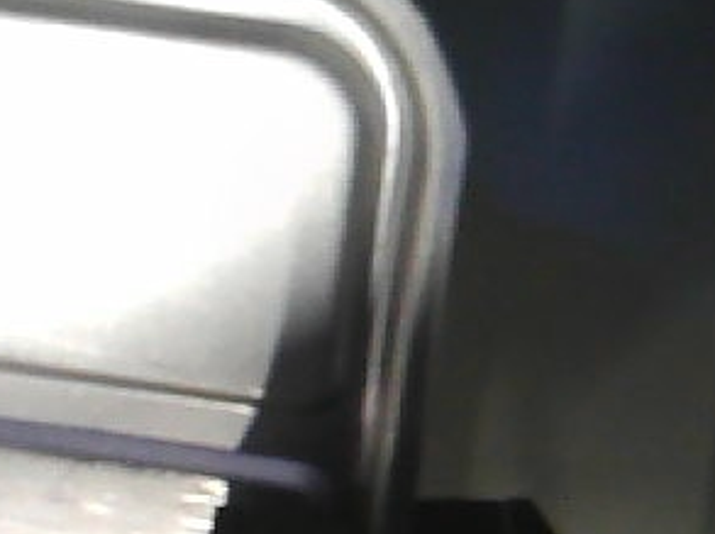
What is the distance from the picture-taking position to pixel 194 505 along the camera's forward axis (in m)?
0.130

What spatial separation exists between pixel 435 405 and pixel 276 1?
2.13 inches

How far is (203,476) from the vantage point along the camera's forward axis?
0.128 metres

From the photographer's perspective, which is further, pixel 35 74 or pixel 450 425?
pixel 450 425

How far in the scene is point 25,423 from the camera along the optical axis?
129 mm

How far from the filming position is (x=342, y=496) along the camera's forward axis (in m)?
0.118

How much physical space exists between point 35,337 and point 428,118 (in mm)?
48

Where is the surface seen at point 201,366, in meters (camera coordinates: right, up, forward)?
(-0.016, -0.010, 0.125)

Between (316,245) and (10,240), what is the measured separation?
3.1cm

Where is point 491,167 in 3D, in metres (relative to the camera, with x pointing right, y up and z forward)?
(0.015, 0.011, 0.133)

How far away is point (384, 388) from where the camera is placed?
11.6 cm

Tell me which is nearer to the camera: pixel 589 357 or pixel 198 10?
pixel 198 10

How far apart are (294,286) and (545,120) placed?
3.4 centimetres

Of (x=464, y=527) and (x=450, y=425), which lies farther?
(x=450, y=425)

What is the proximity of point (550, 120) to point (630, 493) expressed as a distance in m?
0.046

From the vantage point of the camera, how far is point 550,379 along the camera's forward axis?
140mm

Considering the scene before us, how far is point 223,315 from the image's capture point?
0.404 feet

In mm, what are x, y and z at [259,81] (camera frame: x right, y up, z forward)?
(-9, 18, 115)

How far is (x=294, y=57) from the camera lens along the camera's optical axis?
11.3cm

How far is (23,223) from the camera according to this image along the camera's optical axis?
0.122m
